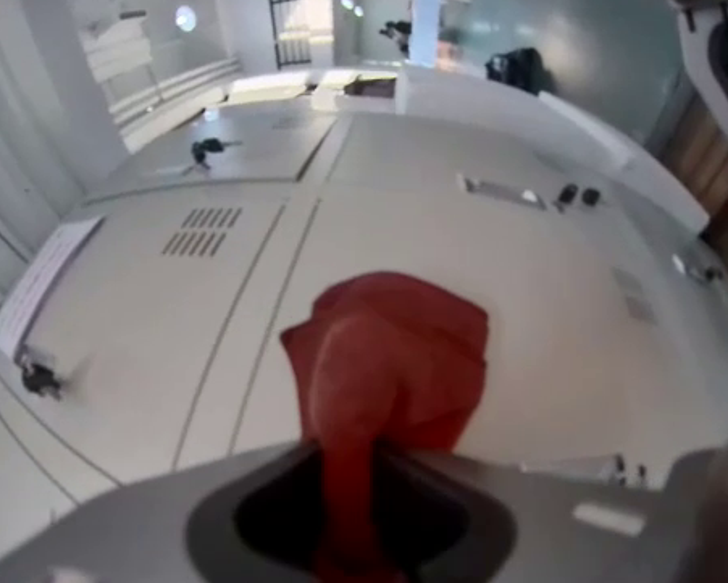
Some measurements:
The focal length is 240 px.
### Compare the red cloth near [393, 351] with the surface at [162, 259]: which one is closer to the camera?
the red cloth near [393, 351]

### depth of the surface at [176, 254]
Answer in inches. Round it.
~7 in

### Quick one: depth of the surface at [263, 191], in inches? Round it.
~9 in

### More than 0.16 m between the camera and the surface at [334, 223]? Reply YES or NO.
YES

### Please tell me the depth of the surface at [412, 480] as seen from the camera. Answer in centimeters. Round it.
~6 cm

